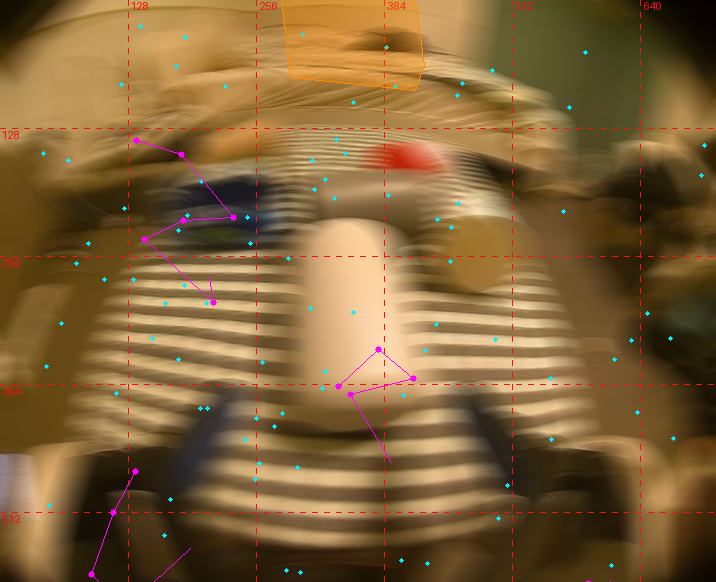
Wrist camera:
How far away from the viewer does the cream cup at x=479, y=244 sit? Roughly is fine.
approximately 7 inches
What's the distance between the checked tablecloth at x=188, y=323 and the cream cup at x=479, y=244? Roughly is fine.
approximately 9 inches
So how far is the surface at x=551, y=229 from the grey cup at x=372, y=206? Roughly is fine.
approximately 63 inches
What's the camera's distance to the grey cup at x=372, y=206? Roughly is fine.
approximately 7 inches
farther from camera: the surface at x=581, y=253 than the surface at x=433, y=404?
yes
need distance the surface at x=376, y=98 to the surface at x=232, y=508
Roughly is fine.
approximately 52 inches
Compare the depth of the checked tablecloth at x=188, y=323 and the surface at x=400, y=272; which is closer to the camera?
the surface at x=400, y=272
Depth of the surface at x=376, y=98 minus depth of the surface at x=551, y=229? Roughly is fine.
approximately -11 inches
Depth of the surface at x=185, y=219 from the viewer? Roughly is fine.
approximately 8 inches
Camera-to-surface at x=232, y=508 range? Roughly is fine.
approximately 4 inches
